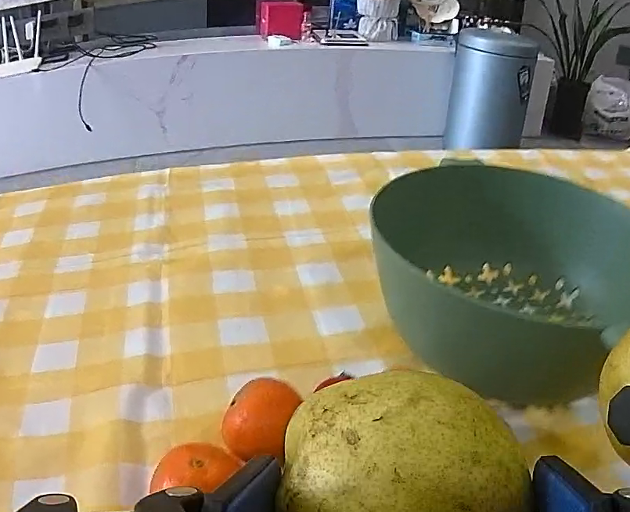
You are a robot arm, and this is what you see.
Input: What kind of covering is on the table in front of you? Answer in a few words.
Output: A yellow and white checked tablecloth
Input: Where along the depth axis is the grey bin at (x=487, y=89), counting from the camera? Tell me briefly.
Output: 164.7cm or so.
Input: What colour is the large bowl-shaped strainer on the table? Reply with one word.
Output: Green
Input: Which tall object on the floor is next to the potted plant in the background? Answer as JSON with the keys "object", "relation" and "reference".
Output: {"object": "cylindrical bin", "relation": "next to", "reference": "potted plant"}
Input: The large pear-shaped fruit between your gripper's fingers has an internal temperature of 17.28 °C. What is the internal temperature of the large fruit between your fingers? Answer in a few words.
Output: 17.28 °C
